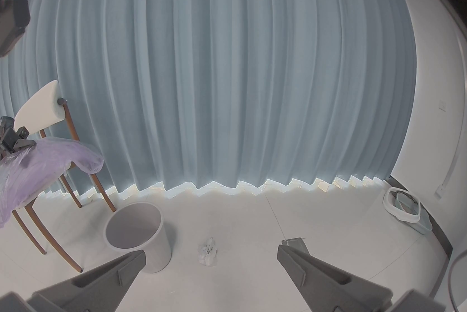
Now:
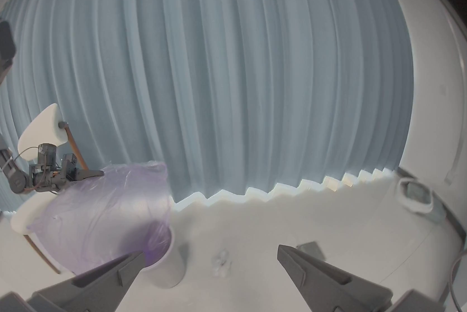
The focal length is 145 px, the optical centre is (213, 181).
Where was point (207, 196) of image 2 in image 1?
[198, 186]
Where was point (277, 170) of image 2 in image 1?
[269, 166]
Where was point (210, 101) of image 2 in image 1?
[211, 91]
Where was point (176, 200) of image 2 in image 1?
[167, 188]
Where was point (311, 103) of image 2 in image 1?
[309, 104]
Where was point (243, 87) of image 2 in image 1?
[244, 81]
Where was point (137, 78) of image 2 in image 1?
[140, 62]
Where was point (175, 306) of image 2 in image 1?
[158, 291]
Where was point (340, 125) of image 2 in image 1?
[335, 128]
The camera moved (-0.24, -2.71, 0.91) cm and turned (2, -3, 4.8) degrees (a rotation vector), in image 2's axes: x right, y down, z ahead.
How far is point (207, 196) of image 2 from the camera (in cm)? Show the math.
In image 1: (198, 186)
Lens distortion: small
Without the rotation = (198, 186) rotated by (-2, 3, -4.8) degrees = (206, 192)
Shift in y = 192 - 196 = -4 px, too small to triangulate
Depth: about 92.0 cm
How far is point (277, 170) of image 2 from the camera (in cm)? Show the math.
In image 1: (269, 166)
Lens distortion: small
Without the rotation = (269, 166) rotated by (-2, 3, -4.8) degrees = (276, 166)
Shift in y = 166 - 170 = -4 px, too small to triangulate
Depth: about 85.0 cm
